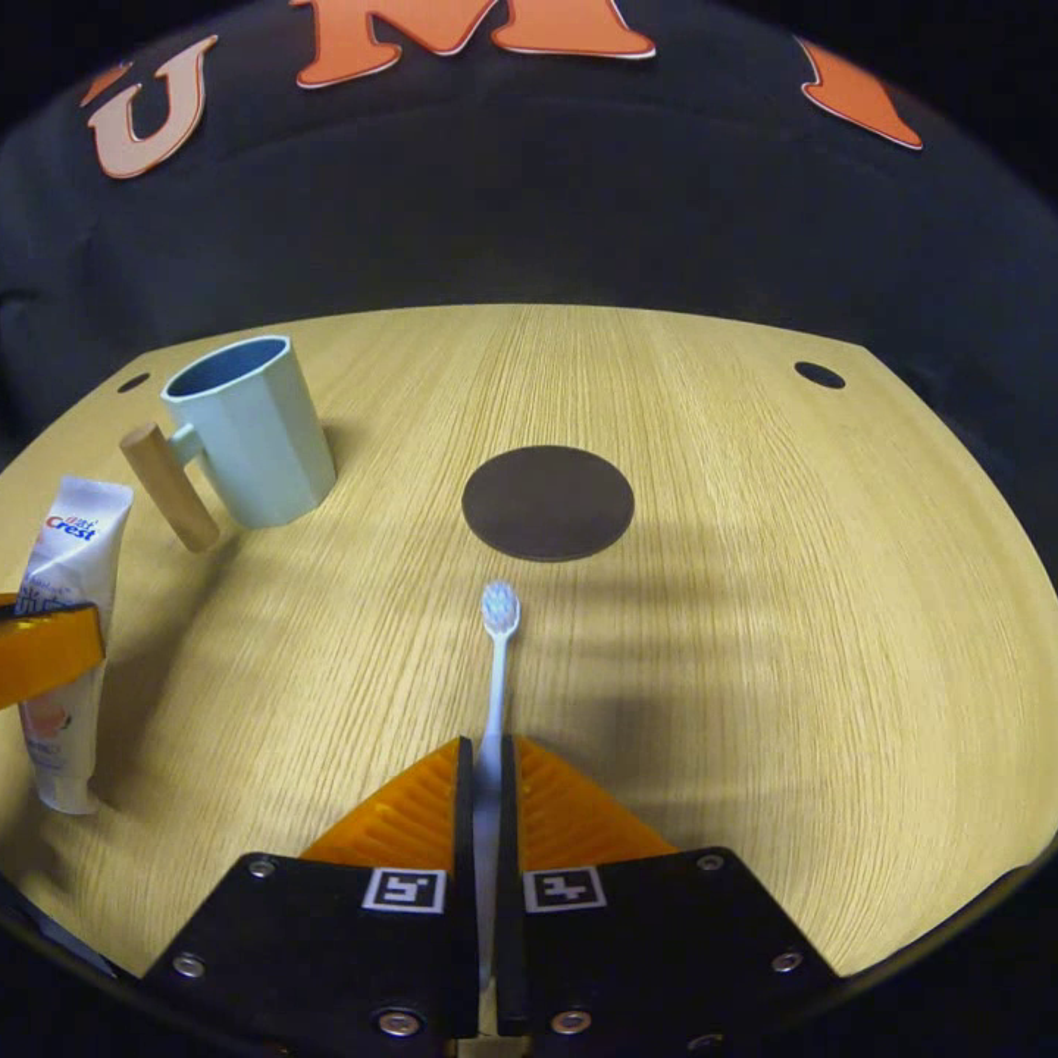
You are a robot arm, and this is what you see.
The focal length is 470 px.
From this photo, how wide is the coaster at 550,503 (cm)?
I'd estimate 9.3 cm.
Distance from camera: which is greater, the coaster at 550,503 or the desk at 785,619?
the coaster
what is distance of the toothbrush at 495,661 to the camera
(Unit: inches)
Roughly 6.8 in from the viewpoint.
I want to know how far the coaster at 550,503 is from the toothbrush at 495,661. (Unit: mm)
~111 mm
